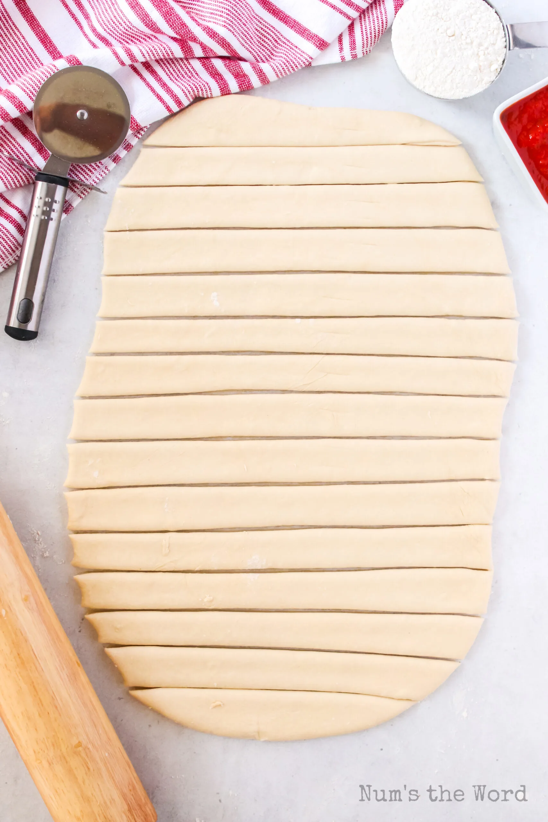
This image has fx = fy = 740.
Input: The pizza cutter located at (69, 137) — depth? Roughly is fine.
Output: about 52 centimetres
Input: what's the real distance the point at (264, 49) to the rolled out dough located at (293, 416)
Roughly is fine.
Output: about 28 centimetres
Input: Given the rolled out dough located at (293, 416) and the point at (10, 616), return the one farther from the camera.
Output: the rolled out dough located at (293, 416)
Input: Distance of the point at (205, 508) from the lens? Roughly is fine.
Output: about 54 centimetres
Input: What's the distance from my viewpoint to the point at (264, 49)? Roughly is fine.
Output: about 55 centimetres
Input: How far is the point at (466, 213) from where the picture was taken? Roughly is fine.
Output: about 55 centimetres
